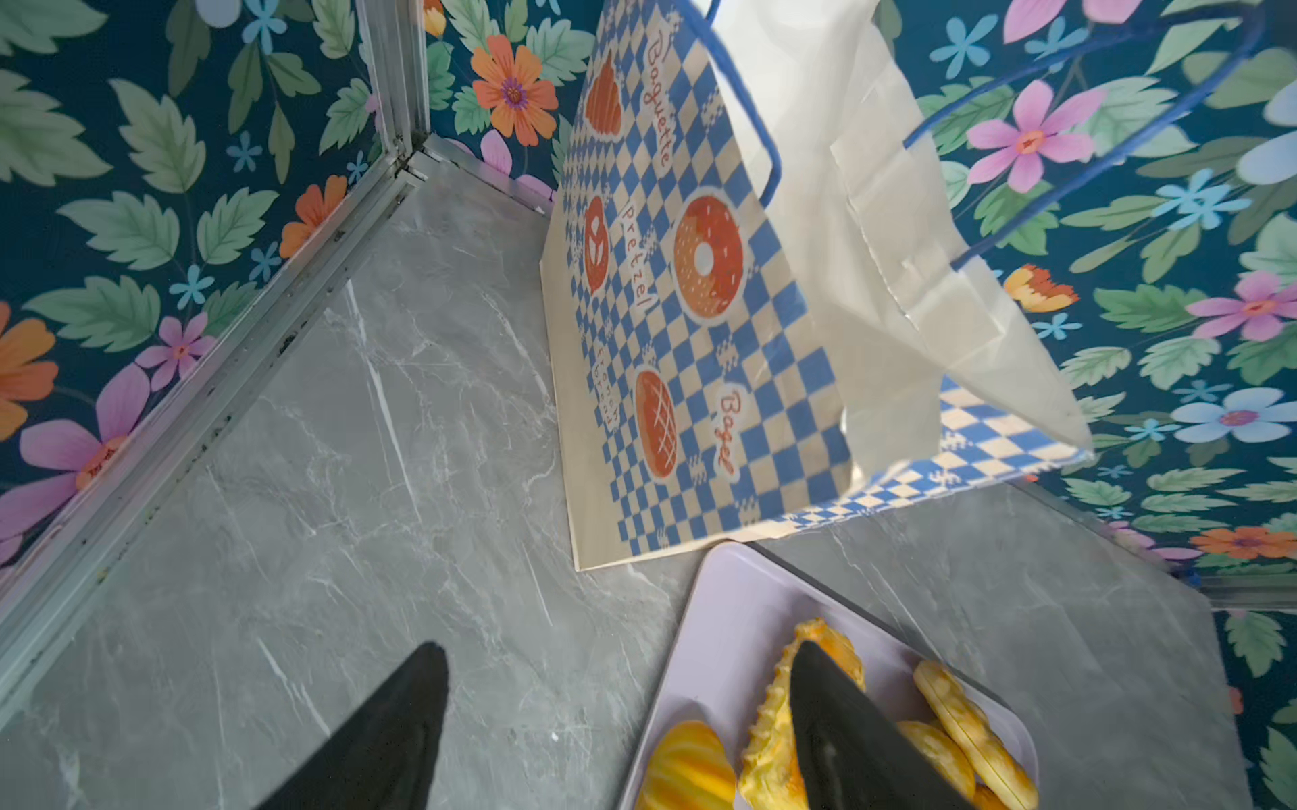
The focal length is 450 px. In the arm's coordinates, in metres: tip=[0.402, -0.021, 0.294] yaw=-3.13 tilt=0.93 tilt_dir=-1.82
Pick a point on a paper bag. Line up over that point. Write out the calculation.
Paper bag: at (701, 352)
Going straight down, the gripper lands at: (498, 639)
Offset right in the picture ≈ 0.052 m
Offset up in the picture ≈ 0.106 m
Picture right, in the arm's axes = (cos(yaw), sin(yaw)) = (cos(-3.13), sin(-3.13)) = (-1.000, -0.012)
Picture up, in the arm's axes = (-sin(yaw), cos(yaw)) = (0.012, -1.000)
Move = offset right * picture right + offset up * picture up = 0.052 * (-1.000, -0.012) + 0.106 * (0.012, -1.000) = (-0.051, -0.107) m
Target = tip + move = (0.402, -0.021) + (-0.051, -0.107) = (0.351, -0.128) m
Distance to move = sqrt((-0.051)^2 + (-0.107)^2) = 0.119 m
Lined up already (within 0.02 m)? 0.119 >= 0.02, so no
